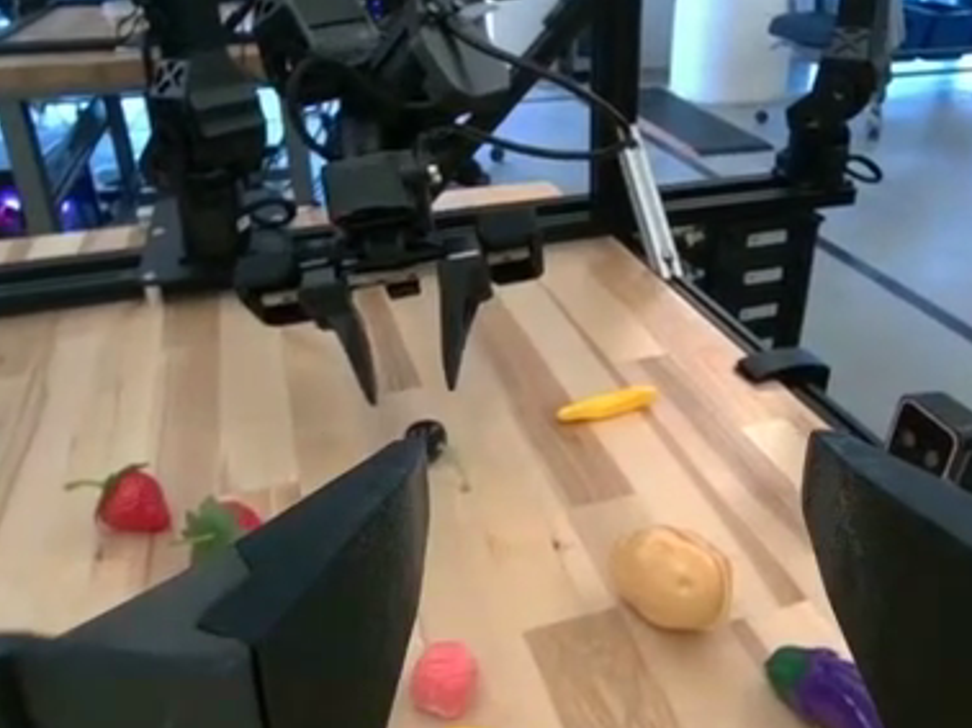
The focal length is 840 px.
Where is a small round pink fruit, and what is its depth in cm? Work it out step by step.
Pixel: (443, 670)
Opposite edges: (444, 641), (444, 718)
Apparent size = 718 − 641 = 77 px
Real size ≈ 2.9 cm
Distance from the camera = focal length × real size ÷ apparent size = 840 × 2.9 ÷ 77 = 31.6 cm
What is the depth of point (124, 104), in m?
2.885
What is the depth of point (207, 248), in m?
0.700
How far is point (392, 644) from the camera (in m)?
0.088
